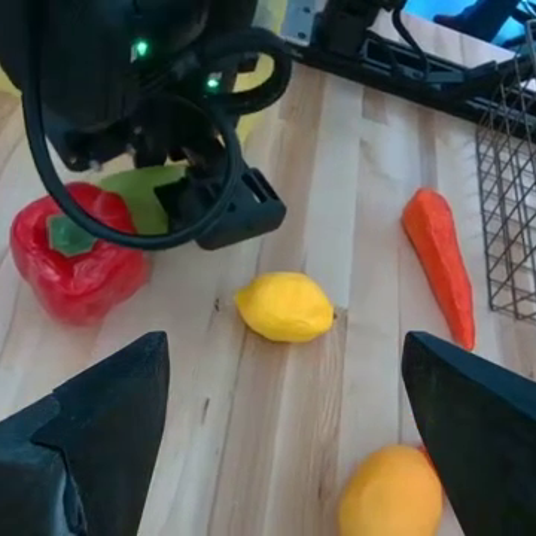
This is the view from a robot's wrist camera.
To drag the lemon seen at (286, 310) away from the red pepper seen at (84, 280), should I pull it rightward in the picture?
yes

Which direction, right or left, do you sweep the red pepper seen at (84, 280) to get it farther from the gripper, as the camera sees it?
left

